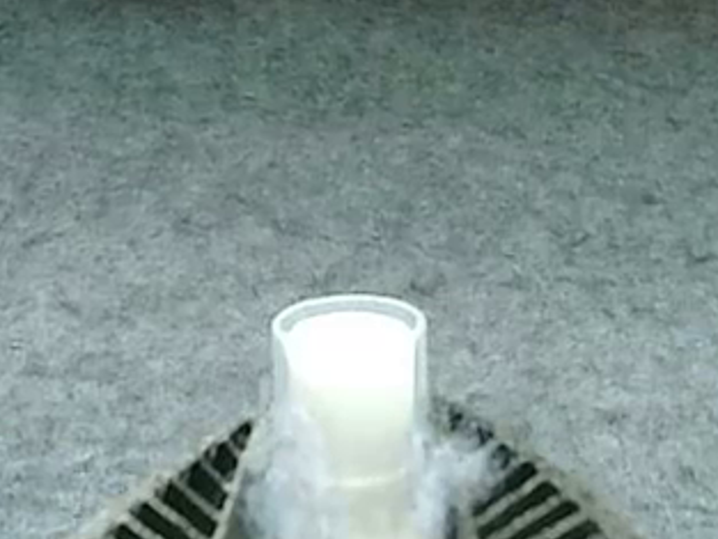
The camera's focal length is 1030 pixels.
Estimate the camera's range to the surface at column 368, row 157.
[A] 34.7 cm
[B] 58.1 cm
A
From this vantage point, how far off is the surface at column 111, row 434?
[A] 27.5 cm
[B] 56.9 cm
A
quick check: the surface at column 707, row 473 or the surface at column 709, row 228 closer to cam?
[A] the surface at column 707, row 473
[B] the surface at column 709, row 228
A
Between the surface at column 329, row 182 and the surface at column 611, row 26, what's closest to the camera?
[A] the surface at column 611, row 26
[B] the surface at column 329, row 182
B
